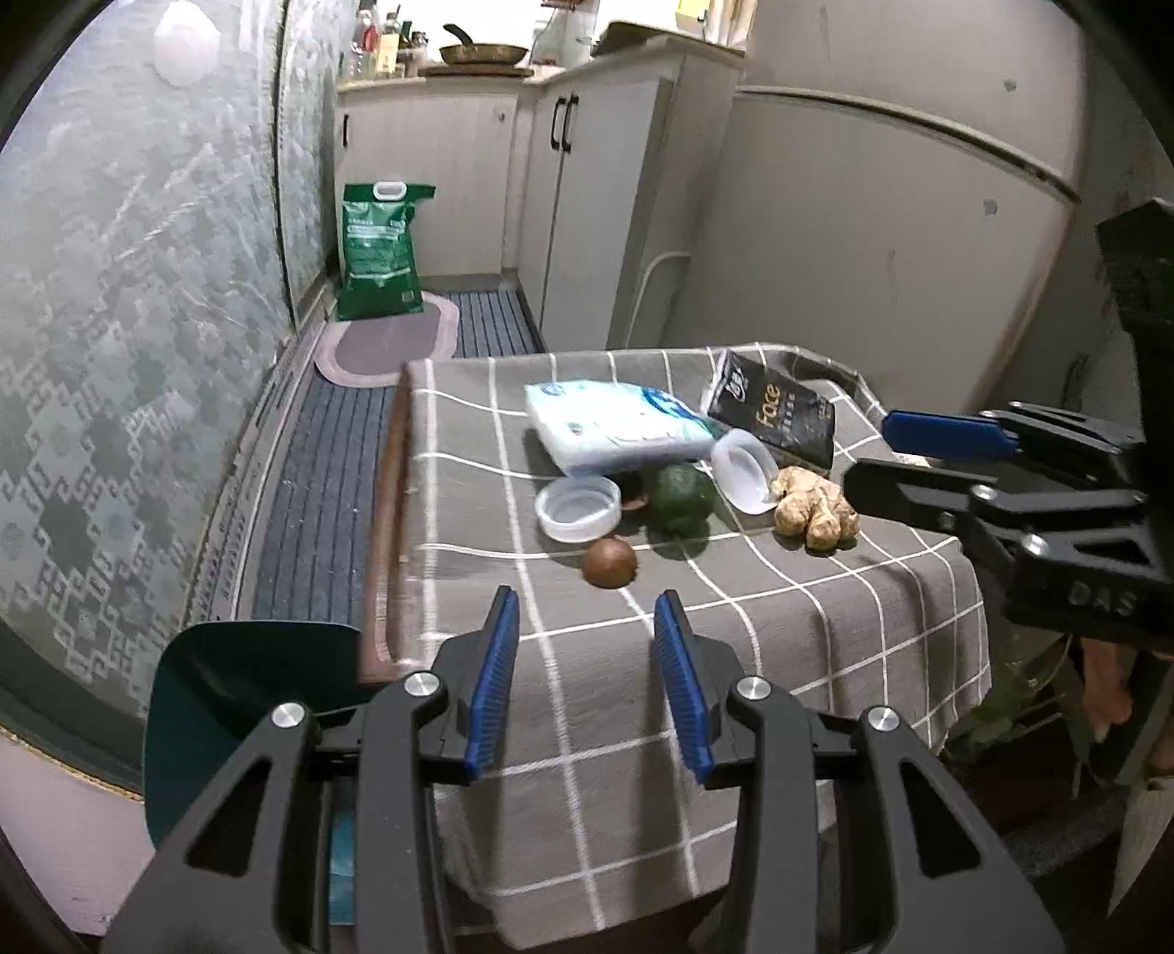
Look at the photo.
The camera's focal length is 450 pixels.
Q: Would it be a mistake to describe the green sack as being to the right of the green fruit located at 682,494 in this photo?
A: yes
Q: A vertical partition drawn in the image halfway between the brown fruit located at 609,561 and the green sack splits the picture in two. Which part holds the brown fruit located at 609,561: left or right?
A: right
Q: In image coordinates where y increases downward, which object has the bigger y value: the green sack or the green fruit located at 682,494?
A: the green fruit
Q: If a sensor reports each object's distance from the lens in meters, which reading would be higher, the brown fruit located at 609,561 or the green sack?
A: the green sack
